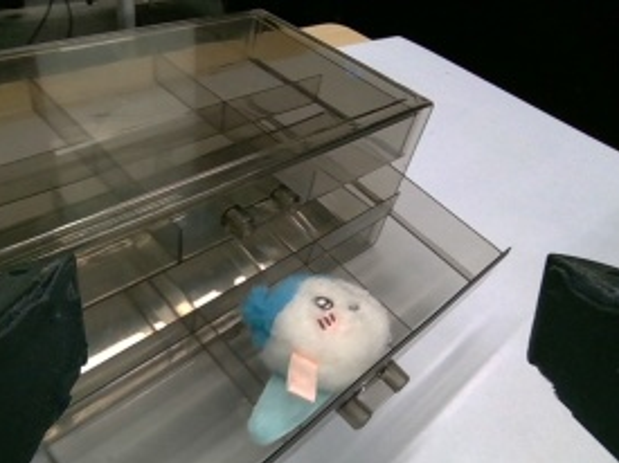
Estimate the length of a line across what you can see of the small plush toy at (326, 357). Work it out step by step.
Actual size ≈ 4.5 cm
Edges: (261, 360), (378, 355)
Size in the image = √((378 - 261)² + (360 - 355)²) = 117 px
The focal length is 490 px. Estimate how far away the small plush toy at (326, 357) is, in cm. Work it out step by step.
Depth = focal length · actual size / size in the image = 490 · 4.5 / 117 = 18.8 cm
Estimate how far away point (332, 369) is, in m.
0.177
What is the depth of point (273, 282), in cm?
23.4
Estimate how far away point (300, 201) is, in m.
0.204
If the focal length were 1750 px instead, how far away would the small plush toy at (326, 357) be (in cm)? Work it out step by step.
Depth = focal length · actual size / size in the image = 1750 · 4.5 / 117 = 67.3 cm
